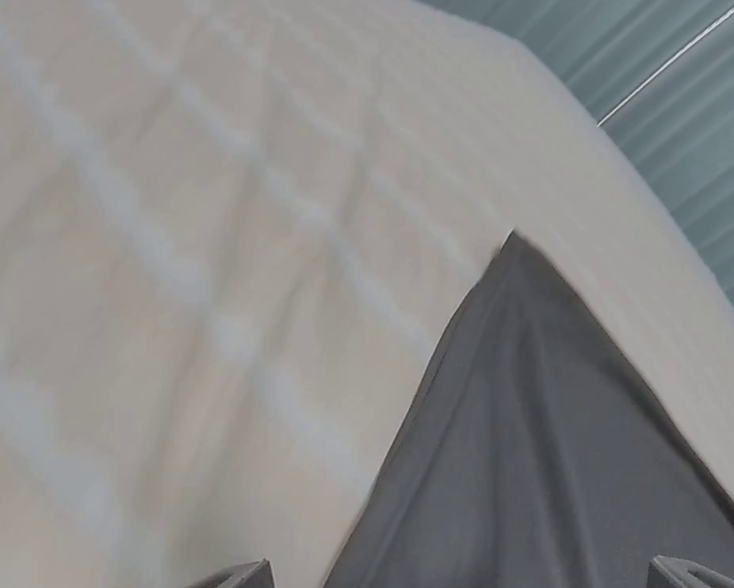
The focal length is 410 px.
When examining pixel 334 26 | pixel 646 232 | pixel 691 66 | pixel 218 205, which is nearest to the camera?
pixel 218 205

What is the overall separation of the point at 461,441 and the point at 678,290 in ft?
1.944

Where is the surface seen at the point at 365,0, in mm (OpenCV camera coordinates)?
(-18, -397, 515)

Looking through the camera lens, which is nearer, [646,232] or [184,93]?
[184,93]

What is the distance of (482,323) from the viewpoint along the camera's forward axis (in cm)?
22.6

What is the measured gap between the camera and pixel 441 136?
35.9 centimetres

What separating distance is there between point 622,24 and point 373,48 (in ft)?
4.131

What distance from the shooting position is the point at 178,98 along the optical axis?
0.732 feet

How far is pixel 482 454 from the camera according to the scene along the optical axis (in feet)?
0.575

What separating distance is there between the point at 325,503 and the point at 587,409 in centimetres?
18.8

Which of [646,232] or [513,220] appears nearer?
[513,220]

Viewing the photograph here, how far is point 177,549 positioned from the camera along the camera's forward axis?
0.355ft

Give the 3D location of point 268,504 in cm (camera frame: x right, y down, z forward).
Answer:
(-3.6, 6.9, 12.9)

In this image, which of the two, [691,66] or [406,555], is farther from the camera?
[691,66]

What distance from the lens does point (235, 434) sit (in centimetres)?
13.8

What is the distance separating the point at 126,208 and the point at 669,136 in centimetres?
155.7

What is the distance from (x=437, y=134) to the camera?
356 millimetres

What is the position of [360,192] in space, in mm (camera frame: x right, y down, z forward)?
(-5, -61, 250)

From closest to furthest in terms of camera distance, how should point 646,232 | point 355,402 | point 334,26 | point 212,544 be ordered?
point 212,544, point 355,402, point 334,26, point 646,232

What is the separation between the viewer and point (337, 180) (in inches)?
9.66

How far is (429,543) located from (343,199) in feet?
0.598

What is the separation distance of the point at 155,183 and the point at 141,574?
154mm

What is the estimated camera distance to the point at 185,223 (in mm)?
178
